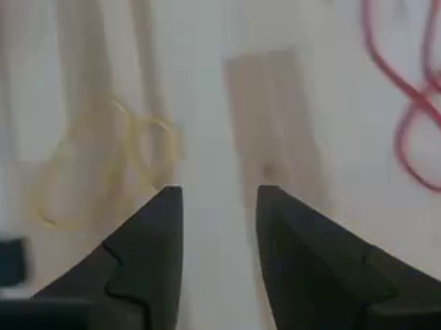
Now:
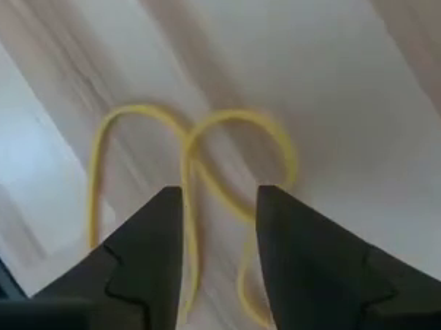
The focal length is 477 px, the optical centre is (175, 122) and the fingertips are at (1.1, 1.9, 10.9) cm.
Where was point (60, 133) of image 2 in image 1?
[65, 99]
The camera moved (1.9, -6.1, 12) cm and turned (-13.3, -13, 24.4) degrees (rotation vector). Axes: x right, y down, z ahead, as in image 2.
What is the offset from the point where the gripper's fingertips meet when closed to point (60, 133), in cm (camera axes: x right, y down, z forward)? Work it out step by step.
Same point in image 1: (65, 99)
Lens distortion: small
Without the rotation = (65, 99) rotated by (13.3, 13, -24.4) degrees = (148, 16)
Disparity in y = 16 − 133 = -117 px
Pixels from centre = 16 − 122 = -106 px
Depth = (focal length × move down − pixels from centre × move ahead) / disparity = (477 × (-6.1) − (-106) × 12) / (-117) = (-2909.7 − (-1272)) / (-117) = -1637.7 / (-117) = 14.0 cm
Right of the camera = (x − centre x) × depth / focal length = (60 − 175) × 14.0 / 477 = -3.4 cm
Down from the camera = (y − centre y) × depth / focal length = (133 − 122) × 14.0 / 477 = 0.3 cm
From the fingertips = (right, down, depth) − fingertips = (-3.4, 0.3, 14.0) − (1.1, 1.9, 10.9) = (-4.5, -1.6, 3.1) cm
Would the fingertips close on that exact spot? no
